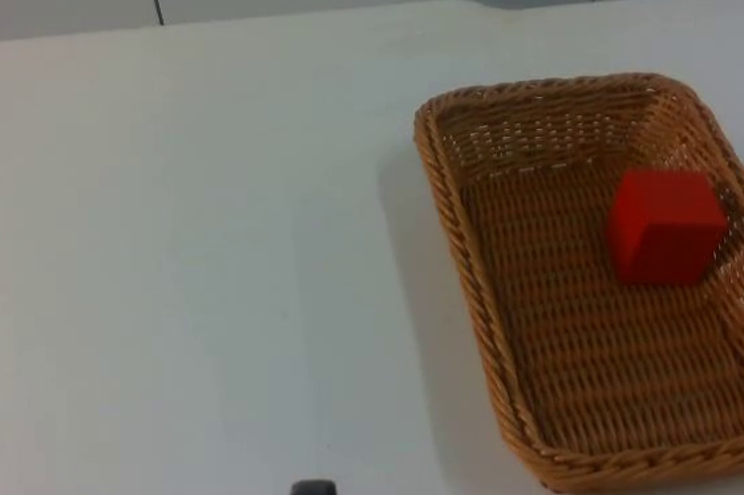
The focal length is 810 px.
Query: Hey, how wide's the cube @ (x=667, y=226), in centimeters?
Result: 7.1 cm
